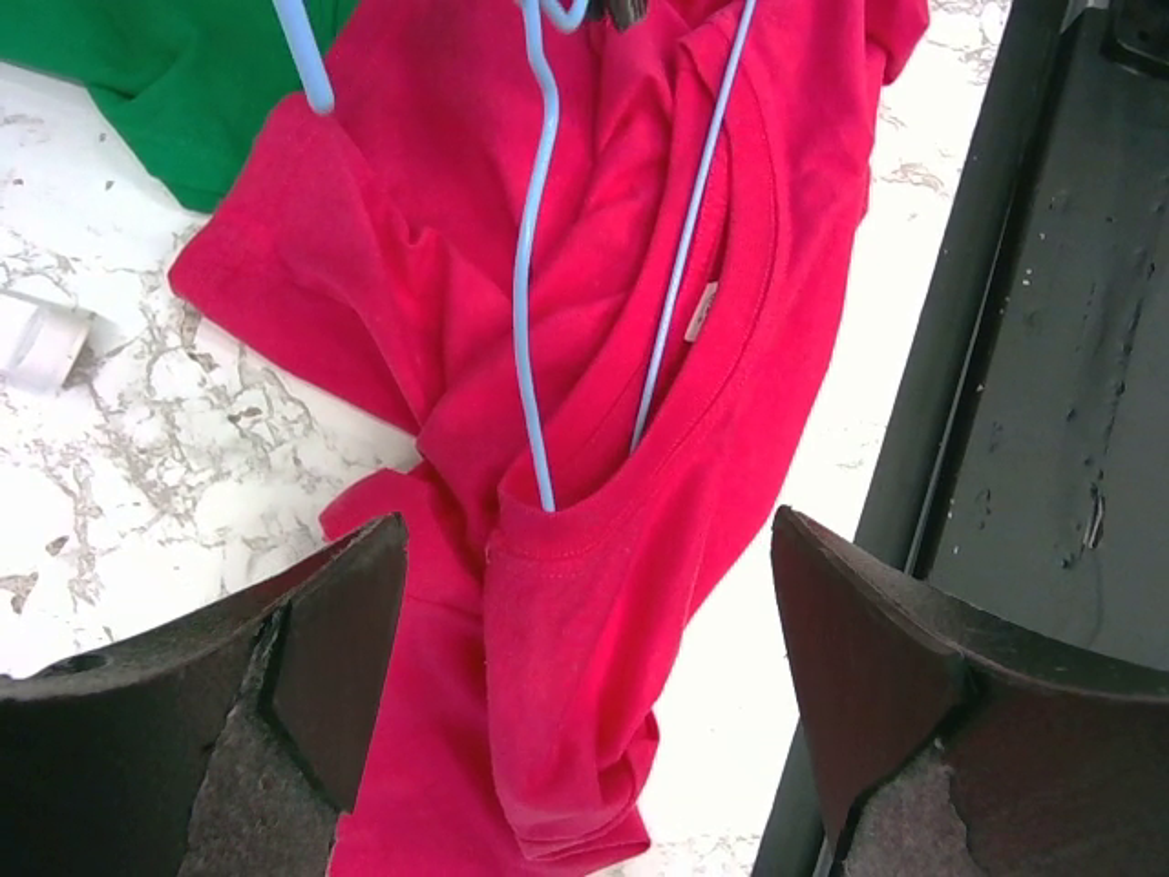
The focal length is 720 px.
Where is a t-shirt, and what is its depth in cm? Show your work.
Position in the image: (355, 256)
Endpoints: (212, 319), (781, 482)
Size in the image = sqrt((781 - 212)^2 + (482 - 319)^2) = 592 px
True size ≈ 24.3 cm
Distance from the camera = focal length * true size / size in the image = 720 * 24.3 / 592 = 29.6 cm
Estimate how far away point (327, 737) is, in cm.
10.4
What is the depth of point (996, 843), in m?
0.07
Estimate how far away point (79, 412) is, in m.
0.29
